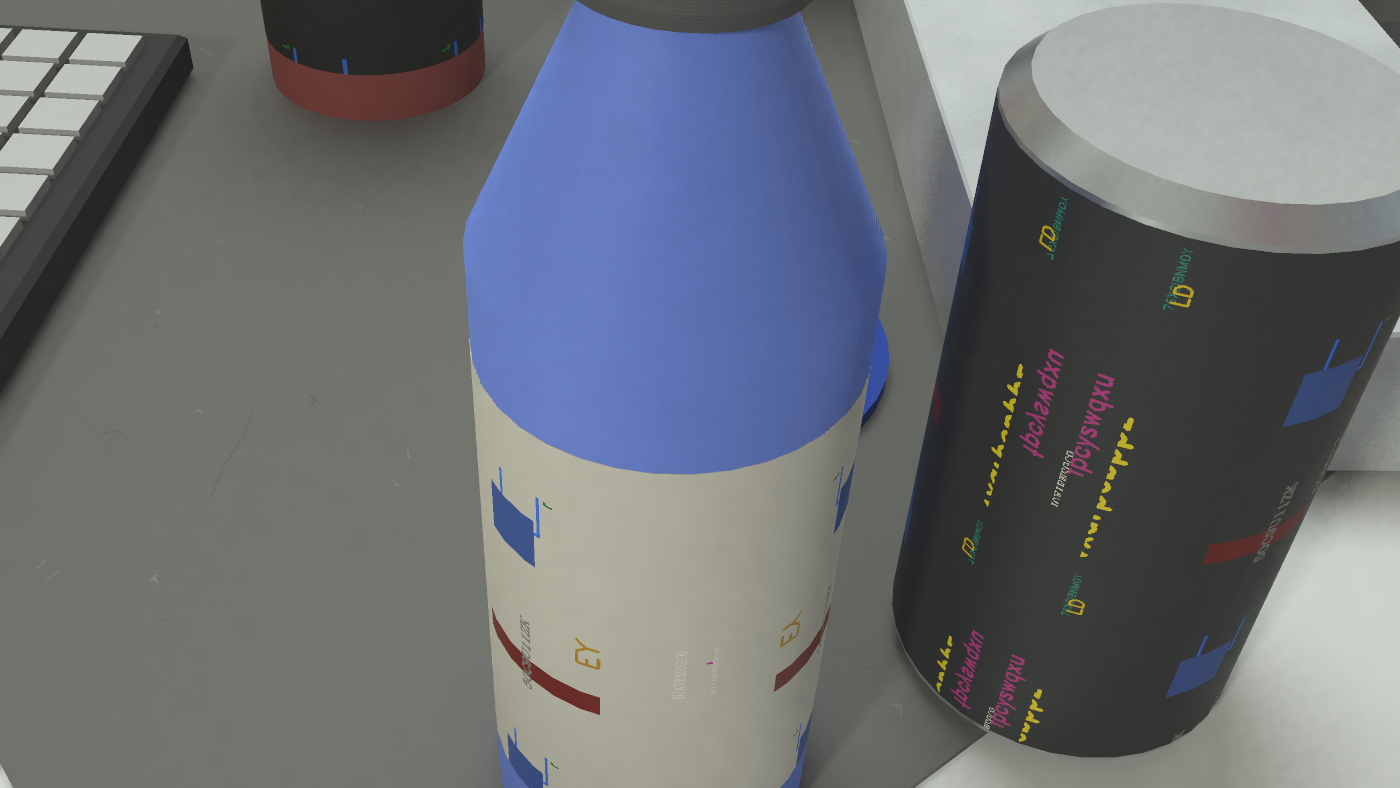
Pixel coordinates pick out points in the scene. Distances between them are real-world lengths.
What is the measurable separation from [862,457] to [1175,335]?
132mm

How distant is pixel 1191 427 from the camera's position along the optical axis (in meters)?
0.206

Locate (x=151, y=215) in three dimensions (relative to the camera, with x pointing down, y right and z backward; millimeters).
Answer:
(-48, -146, -380)

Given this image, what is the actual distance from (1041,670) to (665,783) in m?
0.071

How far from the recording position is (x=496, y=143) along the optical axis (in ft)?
1.365

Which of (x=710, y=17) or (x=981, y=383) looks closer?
(x=710, y=17)

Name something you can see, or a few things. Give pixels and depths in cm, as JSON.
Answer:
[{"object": "can", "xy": [1145, 366], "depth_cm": 20.1}]

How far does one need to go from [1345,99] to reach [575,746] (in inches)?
5.88

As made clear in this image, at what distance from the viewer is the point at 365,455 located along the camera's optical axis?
0.315m

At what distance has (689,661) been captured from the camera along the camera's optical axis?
201 millimetres

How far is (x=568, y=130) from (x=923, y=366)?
0.200 m

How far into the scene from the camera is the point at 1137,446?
0.210 metres

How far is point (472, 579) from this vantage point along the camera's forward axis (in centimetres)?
29.0

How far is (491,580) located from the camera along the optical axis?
21.5 cm

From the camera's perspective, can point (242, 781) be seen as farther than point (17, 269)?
No

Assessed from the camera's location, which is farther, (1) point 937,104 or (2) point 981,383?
(1) point 937,104

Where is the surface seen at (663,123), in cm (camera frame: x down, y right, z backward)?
(-3.0, -0.4, -15.8)

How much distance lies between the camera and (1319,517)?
0.318 meters
